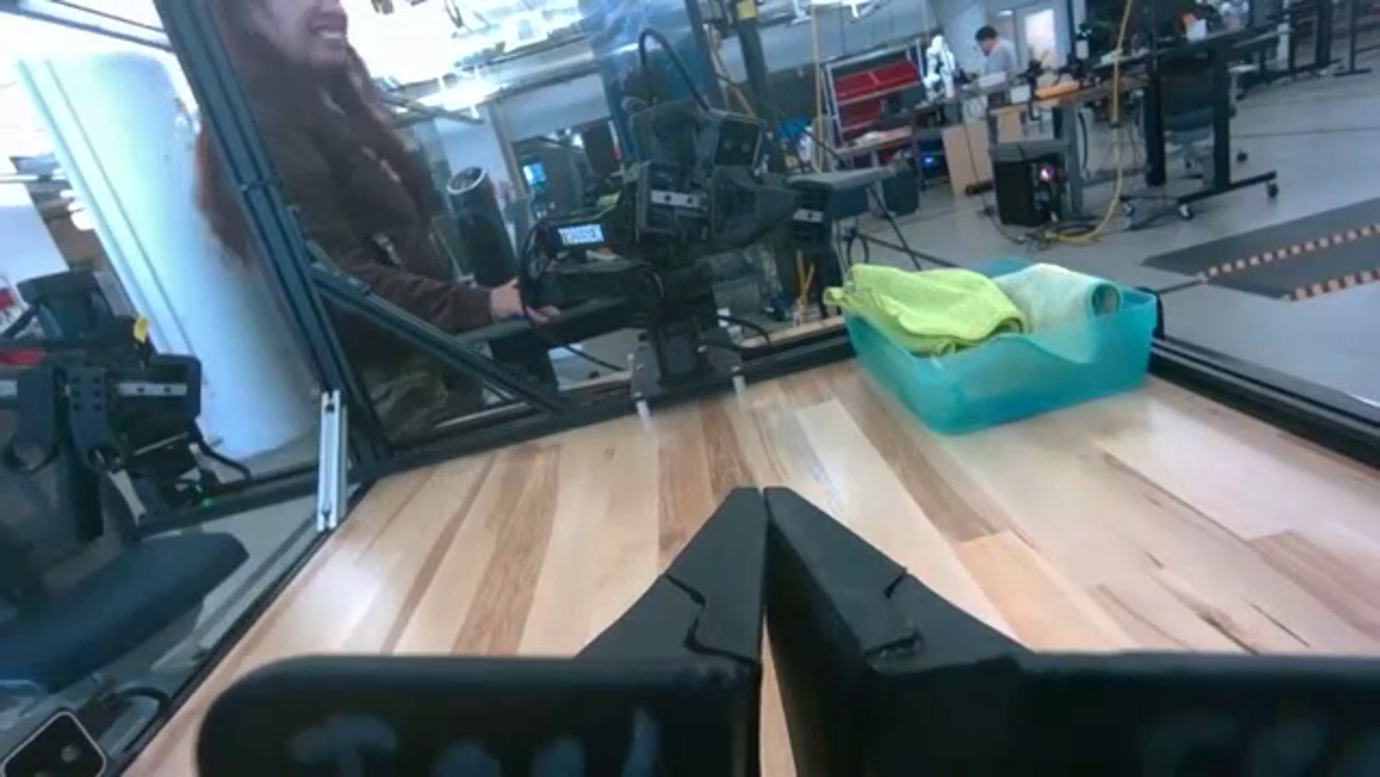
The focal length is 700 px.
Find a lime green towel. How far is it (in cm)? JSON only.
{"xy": [941, 311], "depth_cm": 63.0}
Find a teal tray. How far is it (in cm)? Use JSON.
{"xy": [1023, 376], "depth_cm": 51.7}
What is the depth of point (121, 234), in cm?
339.1
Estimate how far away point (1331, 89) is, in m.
5.131
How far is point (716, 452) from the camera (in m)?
0.621
